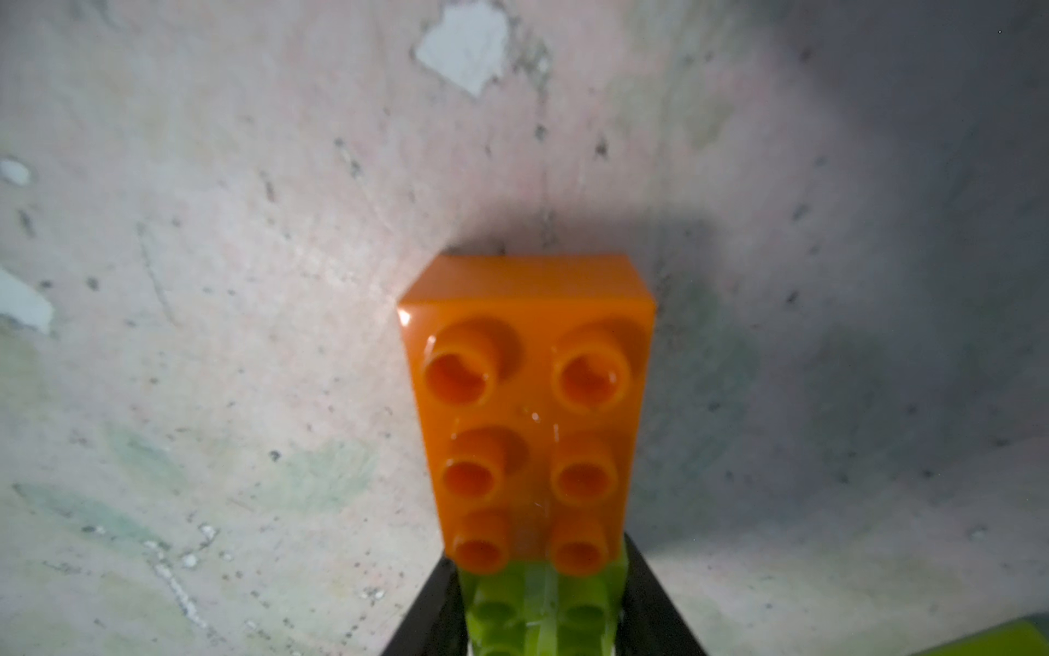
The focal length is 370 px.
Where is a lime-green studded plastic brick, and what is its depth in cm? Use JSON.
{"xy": [537, 611], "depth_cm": 7.2}
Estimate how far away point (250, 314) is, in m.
0.070
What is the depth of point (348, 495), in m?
0.091
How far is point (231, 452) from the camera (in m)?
0.085
